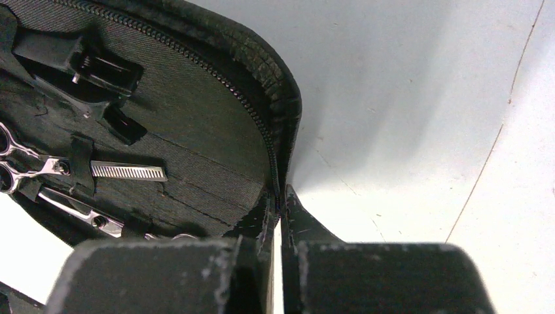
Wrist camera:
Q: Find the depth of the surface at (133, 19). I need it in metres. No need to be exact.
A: 0.12 metres
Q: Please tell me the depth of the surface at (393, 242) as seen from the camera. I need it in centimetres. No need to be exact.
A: 14 centimetres
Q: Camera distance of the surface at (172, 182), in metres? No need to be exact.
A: 0.16 metres
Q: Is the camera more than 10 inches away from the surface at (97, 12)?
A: No
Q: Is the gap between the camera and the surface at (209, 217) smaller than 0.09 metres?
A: No
